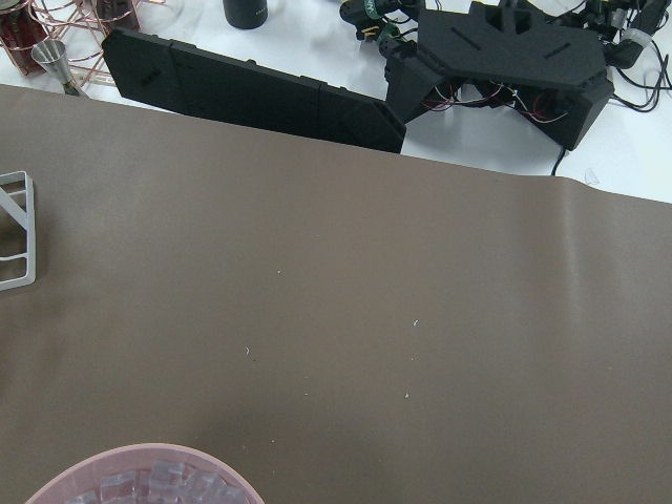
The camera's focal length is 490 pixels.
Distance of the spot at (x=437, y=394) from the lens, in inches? About 17.8 in from the camera.
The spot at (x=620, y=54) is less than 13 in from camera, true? no
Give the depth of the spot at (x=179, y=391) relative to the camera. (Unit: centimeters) The spot at (x=179, y=391) sits about 44.2 cm away.
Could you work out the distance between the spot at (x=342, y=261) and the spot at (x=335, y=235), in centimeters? 3.2 cm
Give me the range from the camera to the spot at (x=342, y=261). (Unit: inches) 20.0 in, roughly.
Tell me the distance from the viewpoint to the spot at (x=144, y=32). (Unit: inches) Roughly 30.9 in.
